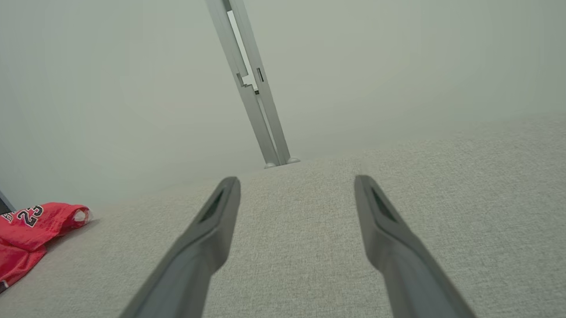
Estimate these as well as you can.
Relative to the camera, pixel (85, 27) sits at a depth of 71.0 cm.
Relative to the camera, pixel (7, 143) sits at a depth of 89.3 cm.
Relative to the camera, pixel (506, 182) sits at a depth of 29.6 cm.
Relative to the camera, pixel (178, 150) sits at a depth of 83.6 cm.
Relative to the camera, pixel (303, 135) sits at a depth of 77.5 cm.
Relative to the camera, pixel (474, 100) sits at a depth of 68.1 cm.
